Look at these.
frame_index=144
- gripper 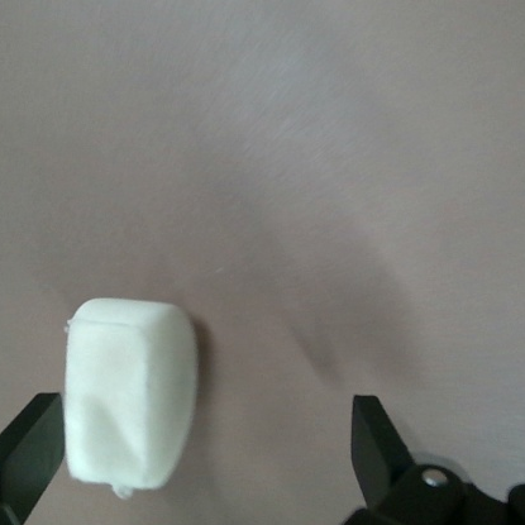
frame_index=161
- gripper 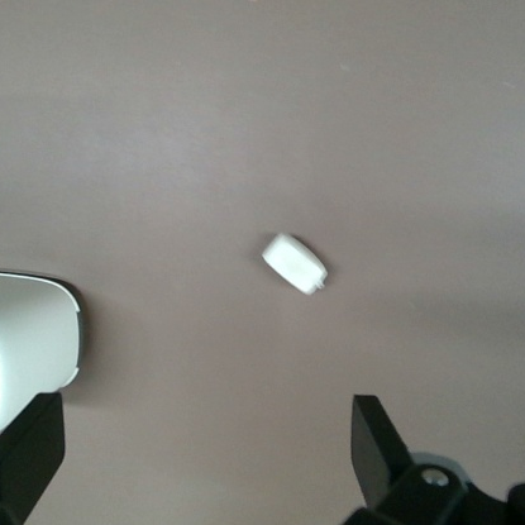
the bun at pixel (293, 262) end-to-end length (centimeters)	7
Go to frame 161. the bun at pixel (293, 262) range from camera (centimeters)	51
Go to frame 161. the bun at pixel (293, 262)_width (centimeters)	4
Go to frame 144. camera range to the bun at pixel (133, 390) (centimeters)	16
